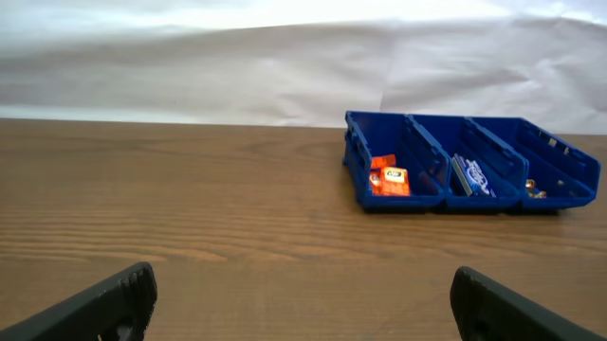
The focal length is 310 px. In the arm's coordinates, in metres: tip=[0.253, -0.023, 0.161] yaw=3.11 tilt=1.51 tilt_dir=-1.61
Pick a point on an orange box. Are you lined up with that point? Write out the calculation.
Orange box: at (395, 176)
Going straight down, the gripper lands: below the image
Error right in the image ≈ 0.122 m
Error up in the image ≈ 0.296 m
Image right, in the arm's axes = (cos(yaw), sin(yaw)) = (cos(3.11), sin(3.11)) = (-1.000, 0.032)
Image up, in the arm's axes = (-sin(yaw), cos(yaw)) = (-0.032, -1.000)
Move = error right * image right + error up * image up = 0.122 * (-1.000, 0.032) + 0.296 * (-0.032, -1.000) = (-0.131, -0.292) m
Target = tip + move = (0.253, -0.023) + (-0.131, -0.292) = (0.122, -0.315) m
Distance to move = sqrt((-0.131)^2 + (-0.292)^2) = 0.320 m
Lined up (within 0.02 m)? 0.320 >= 0.02, so no
